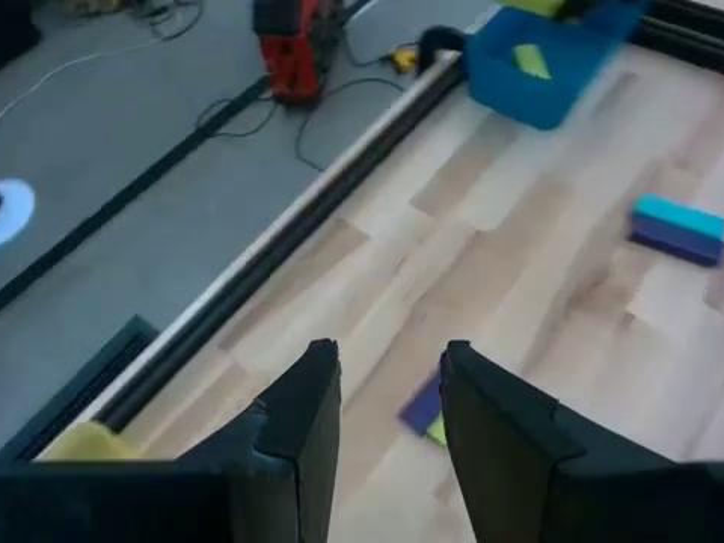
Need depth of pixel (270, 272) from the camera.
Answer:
46.5 centimetres
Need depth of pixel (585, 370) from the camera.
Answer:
40.0 centimetres
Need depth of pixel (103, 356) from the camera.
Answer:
77.5 centimetres
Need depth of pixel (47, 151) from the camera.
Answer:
178.4 centimetres
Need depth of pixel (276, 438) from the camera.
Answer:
6.3 centimetres
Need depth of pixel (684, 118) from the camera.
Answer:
52.0 centimetres
